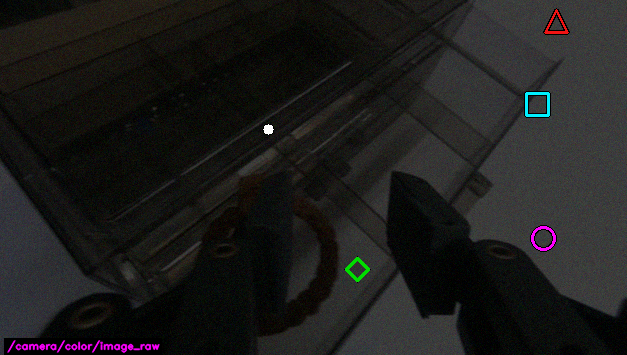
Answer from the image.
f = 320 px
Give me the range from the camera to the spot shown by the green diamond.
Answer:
The camera is 205mm from the spot shown by the green diamond.
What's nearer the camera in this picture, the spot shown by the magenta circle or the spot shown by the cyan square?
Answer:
The spot shown by the magenta circle is nearer the lens.
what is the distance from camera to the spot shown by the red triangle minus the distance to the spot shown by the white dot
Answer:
275mm behind.
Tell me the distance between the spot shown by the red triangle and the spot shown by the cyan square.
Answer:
Roughly 162mm in a straight line.
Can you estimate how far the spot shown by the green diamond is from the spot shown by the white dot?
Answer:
~126mm
